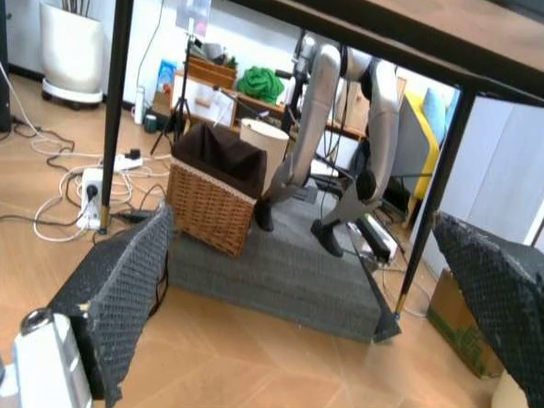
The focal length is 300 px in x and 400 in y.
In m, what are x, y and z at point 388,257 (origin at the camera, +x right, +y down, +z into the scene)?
(0.564, 0.194, 1.439)

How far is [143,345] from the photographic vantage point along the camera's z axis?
0.82 m

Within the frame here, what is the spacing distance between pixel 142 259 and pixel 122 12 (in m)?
1.00

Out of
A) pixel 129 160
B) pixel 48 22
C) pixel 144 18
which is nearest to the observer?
pixel 129 160

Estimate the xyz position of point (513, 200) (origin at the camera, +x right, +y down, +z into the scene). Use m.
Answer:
(1.093, -0.012, 1.344)

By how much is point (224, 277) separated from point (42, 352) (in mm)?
991

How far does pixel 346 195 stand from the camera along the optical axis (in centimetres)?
123.9

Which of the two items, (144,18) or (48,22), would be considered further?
(144,18)

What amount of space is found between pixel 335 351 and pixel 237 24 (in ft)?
7.01

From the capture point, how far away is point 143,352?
0.80 m

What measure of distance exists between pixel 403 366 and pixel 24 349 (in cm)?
119.6

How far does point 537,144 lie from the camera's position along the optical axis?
50.27 inches

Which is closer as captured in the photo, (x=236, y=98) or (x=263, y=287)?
(x=263, y=287)

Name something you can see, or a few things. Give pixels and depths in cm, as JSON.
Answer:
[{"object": "grey platform", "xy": [282, 279], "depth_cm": 104.8}, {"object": "wicker basket", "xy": [215, 199], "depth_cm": 101.6}]

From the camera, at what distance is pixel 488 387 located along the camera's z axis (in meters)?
1.11

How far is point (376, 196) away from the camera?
3.740ft

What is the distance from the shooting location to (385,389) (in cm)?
95.4

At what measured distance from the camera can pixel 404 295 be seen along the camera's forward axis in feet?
3.99
